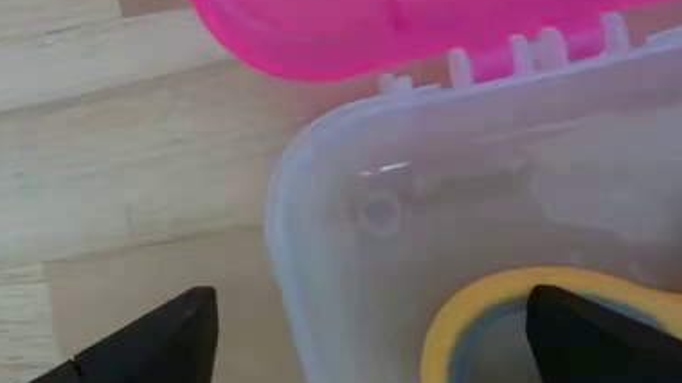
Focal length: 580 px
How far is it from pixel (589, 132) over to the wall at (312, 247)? distance from pixel (589, 132) to the wall at (312, 247) is roughly 5.7 centimetres
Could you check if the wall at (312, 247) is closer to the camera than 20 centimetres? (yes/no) Yes.
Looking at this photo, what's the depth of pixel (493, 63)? Seen from the camera, pixel (493, 63) lies at a depth of 11.4 centimetres.
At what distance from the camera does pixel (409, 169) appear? Pixel (409, 169) sits 11.3 centimetres from the camera.
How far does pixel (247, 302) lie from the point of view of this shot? The range from the camera to pixel (247, 302) is 11.6 centimetres.
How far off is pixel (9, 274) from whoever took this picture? From the lens, pixel (9, 274) is about 11.5 centimetres away.
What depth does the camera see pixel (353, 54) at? Looking through the camera, pixel (353, 54) is about 11.5 centimetres away.
